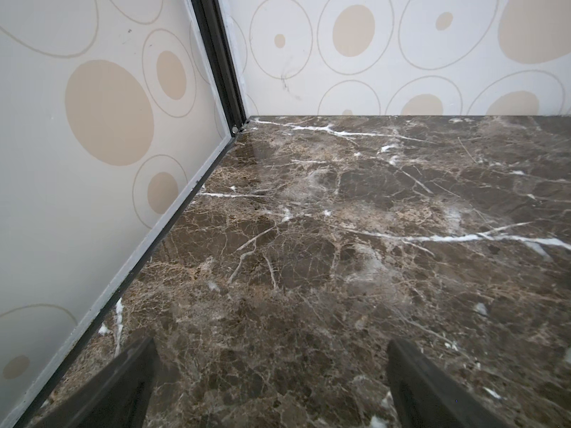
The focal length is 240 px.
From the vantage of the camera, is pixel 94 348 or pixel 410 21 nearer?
pixel 94 348

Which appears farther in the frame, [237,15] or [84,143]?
[237,15]

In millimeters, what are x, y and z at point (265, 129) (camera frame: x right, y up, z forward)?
(-35, 131, 395)

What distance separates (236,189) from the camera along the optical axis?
300 millimetres

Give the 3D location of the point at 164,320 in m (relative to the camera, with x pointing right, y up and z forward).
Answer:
(-0.103, -0.085, 0.198)

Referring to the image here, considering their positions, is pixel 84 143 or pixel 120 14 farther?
pixel 120 14

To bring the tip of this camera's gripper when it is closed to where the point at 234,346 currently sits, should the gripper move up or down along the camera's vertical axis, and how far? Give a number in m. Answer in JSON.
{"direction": "down", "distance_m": 0.044}

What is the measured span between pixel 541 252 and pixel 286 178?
23.5cm

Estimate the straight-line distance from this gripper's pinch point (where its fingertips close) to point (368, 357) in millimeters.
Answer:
103

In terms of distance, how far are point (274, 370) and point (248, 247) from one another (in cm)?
10.5

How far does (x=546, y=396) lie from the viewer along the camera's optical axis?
146 millimetres

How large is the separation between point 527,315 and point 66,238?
39.3 centimetres

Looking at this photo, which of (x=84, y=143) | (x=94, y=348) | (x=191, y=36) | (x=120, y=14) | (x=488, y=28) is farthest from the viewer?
(x=191, y=36)

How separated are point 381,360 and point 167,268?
0.199 meters

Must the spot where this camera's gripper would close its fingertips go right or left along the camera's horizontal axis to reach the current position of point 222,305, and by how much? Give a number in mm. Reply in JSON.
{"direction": "left", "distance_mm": 49}

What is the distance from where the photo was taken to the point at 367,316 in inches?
7.24

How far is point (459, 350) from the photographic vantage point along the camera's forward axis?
0.539 ft

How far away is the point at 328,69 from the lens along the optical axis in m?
0.392

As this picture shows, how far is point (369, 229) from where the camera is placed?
23.7 cm

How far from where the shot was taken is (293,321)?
0.187 m

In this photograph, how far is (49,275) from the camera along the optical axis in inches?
8.60

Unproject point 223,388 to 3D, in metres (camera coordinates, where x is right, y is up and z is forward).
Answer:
(-0.043, -0.113, 0.162)

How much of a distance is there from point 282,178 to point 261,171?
3.5 centimetres

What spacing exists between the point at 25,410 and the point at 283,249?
27.6cm

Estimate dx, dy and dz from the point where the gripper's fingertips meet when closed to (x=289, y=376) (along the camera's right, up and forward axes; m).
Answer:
(0.008, -0.053, 0.068)

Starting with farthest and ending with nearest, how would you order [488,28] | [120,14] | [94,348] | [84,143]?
[488,28], [120,14], [84,143], [94,348]

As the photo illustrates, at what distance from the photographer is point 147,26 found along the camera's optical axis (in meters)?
0.290
